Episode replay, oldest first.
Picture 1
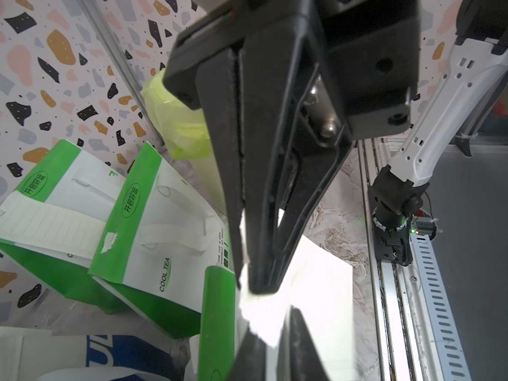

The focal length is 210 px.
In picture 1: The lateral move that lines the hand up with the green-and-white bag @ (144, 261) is 6 inches left.
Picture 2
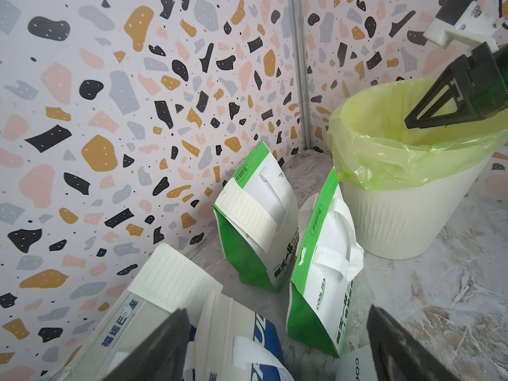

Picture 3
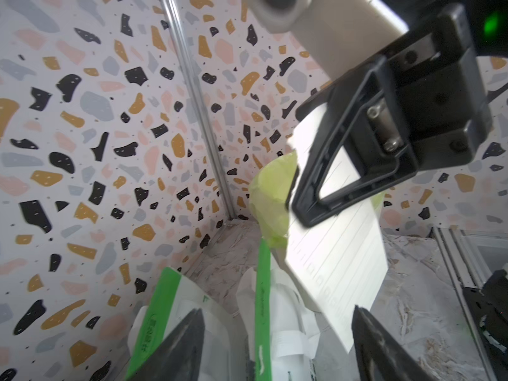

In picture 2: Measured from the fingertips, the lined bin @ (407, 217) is 14 inches away.
